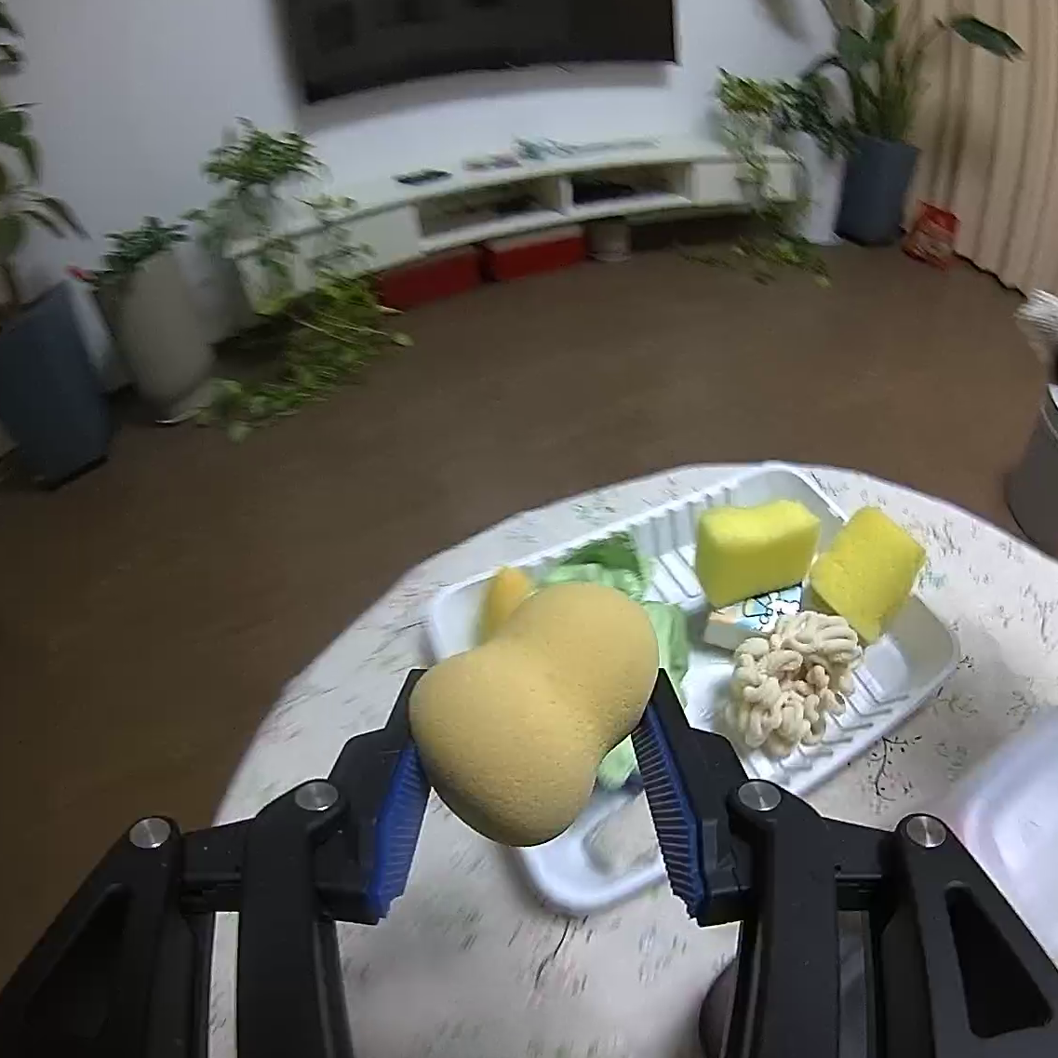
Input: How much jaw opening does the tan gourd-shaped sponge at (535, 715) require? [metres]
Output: roughly 0.033 m
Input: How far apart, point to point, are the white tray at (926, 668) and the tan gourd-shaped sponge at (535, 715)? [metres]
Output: Approximately 0.305 m.
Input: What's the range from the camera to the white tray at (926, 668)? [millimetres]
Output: I'd estimate 281 mm.
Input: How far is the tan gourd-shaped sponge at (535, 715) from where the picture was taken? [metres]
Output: Somewhere near 0.092 m.
